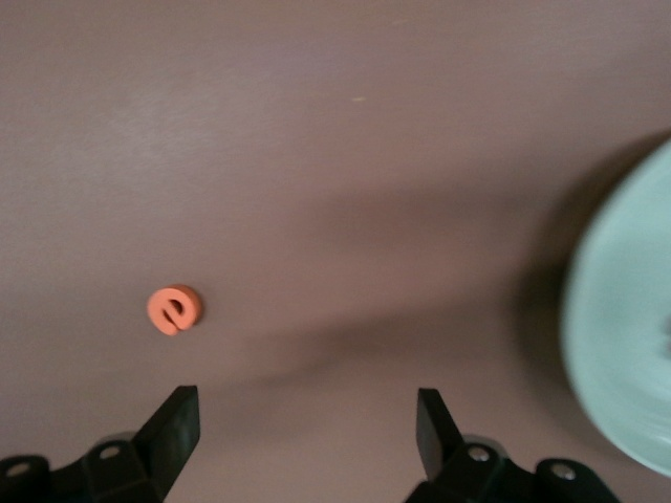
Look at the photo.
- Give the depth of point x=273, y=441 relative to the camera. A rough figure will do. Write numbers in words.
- Two hundred thirty-nine millimetres
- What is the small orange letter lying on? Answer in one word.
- Tabletop
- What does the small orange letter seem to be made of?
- It seems to be made of foam or plastic.
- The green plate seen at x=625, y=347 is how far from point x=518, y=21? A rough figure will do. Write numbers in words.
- One hundred seventy-seven millimetres
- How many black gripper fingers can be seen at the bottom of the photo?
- Two fingers
